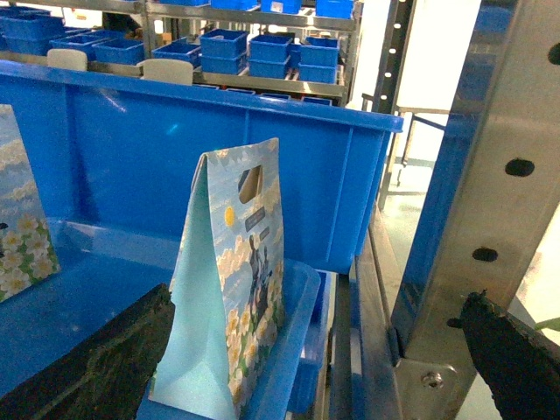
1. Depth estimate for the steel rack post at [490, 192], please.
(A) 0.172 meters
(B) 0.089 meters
(A) 0.172 meters
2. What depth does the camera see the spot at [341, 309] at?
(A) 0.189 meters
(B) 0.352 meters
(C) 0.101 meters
(B) 0.352 meters
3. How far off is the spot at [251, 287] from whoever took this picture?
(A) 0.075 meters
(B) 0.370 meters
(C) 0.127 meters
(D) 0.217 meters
(D) 0.217 meters
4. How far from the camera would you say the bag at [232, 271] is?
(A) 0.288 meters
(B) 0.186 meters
(B) 0.186 meters
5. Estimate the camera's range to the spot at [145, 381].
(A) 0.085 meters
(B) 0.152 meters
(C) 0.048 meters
(A) 0.085 meters
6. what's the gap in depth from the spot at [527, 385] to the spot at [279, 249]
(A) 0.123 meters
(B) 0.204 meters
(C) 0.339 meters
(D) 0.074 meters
(B) 0.204 meters
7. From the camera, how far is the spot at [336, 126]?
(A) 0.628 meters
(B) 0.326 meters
(B) 0.326 meters
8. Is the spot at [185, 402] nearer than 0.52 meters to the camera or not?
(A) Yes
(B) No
(A) Yes
